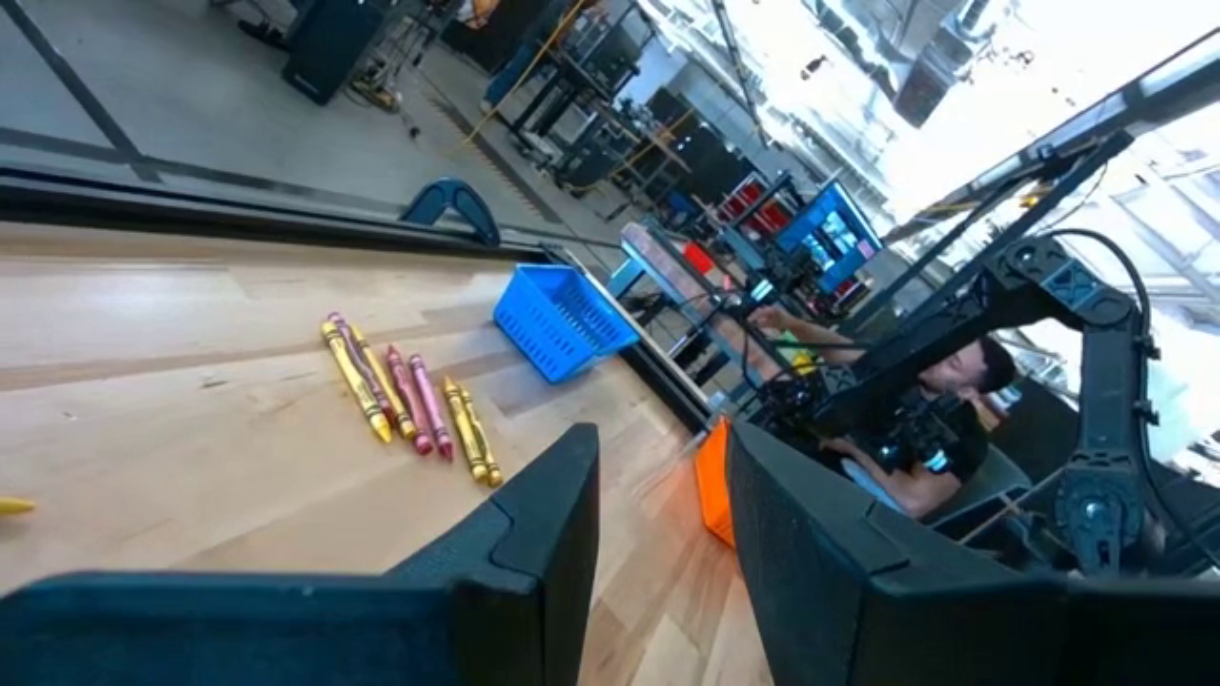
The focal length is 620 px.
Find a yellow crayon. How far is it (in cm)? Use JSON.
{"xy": [332, 334], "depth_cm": 37.8}
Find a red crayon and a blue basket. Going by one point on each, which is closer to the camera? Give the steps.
Red crayon: pixel (405, 383), depth ~ 39.5 cm
Blue basket: pixel (557, 317), depth ~ 54.7 cm
Compare the depths: 39.5 < 54.7
Closer to the camera: red crayon
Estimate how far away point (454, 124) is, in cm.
474.9
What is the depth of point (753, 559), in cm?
8.8
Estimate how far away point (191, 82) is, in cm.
230.2
